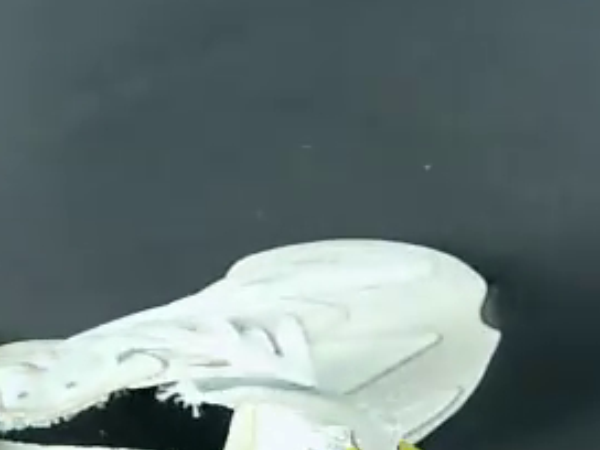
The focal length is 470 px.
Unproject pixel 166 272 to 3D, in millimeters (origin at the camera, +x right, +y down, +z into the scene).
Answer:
(-69, 23, 233)

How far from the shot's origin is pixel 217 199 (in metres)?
0.24

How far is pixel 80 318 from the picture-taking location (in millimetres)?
232

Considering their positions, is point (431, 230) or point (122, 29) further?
point (122, 29)

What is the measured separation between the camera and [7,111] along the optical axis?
252mm

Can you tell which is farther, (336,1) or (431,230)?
(336,1)

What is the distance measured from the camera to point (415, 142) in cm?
23.7

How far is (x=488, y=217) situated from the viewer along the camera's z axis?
230 millimetres

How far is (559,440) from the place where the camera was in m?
0.21

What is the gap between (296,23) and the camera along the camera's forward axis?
25.0 cm

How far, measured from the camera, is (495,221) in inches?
9.04

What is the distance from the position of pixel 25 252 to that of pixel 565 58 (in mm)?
340

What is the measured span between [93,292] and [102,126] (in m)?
0.09

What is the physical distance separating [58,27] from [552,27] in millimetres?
314

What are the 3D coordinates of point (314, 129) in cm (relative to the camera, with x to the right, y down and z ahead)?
(0.6, -5.0, 24.0)

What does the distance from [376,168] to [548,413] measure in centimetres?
16.4

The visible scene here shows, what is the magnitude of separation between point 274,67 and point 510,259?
0.16 metres

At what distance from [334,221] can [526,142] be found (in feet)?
0.38

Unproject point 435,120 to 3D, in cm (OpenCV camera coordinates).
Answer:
(7.0, -5.7, 23.8)

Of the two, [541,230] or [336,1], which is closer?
[541,230]

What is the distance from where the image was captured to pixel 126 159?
9.56 inches
